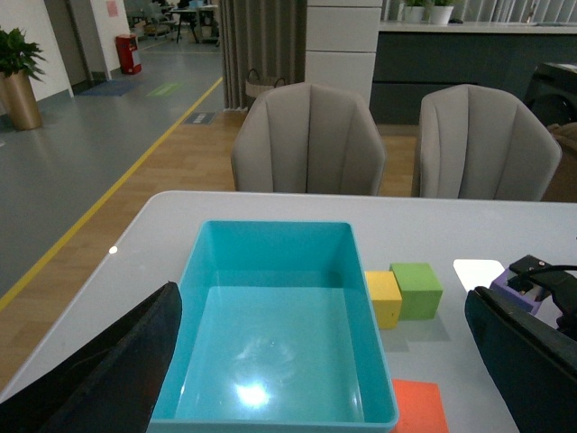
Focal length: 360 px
A puck slides from the orange block at (421, 412) horizontally toward the left border of the image. Will it go over the image's central vertical line?
Answer:
yes
To measure how far the orange block at (421, 412) is from the gripper, holding the tape's zero end at the orange block at (421, 412), which way would the tape run as seen from the camera, right or left?
Answer:
left
